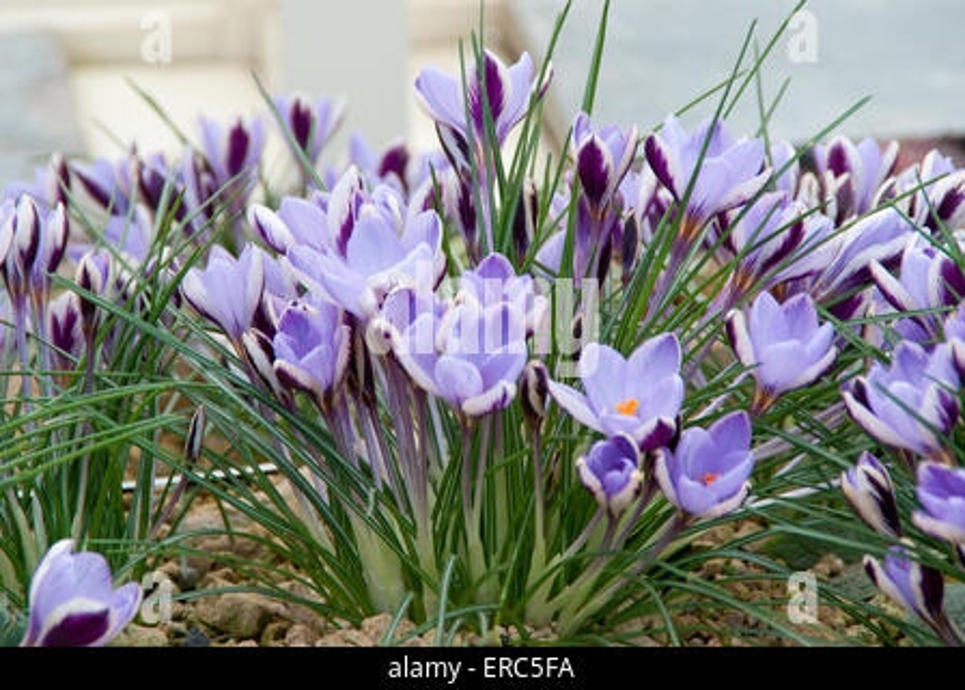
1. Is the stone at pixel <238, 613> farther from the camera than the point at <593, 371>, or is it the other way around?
stone at pixel <238, 613>
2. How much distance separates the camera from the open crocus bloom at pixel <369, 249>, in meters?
0.452
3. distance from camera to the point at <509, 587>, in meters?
0.480
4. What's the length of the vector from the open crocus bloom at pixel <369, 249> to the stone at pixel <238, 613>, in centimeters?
12.7
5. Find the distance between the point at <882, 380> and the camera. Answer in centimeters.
44.2
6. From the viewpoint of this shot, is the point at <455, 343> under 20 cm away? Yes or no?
no
